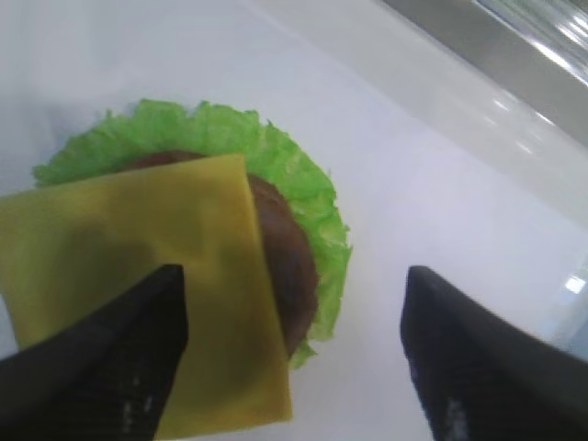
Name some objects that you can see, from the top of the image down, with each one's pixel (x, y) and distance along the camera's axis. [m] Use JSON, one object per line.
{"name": "green lettuce leaf", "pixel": [271, 154], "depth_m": 0.165}
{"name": "brown burger patty", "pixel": [289, 260], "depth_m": 0.145}

